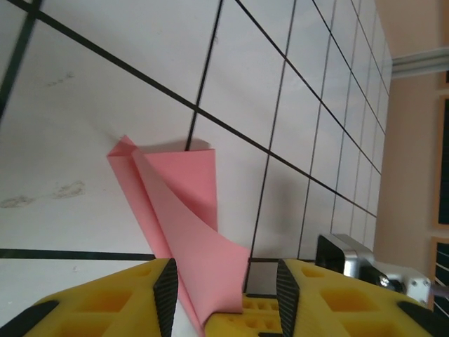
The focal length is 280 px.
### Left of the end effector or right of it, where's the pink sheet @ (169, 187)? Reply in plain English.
The pink sheet is positioned to the gripper's left.

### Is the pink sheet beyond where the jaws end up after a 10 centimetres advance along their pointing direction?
No.

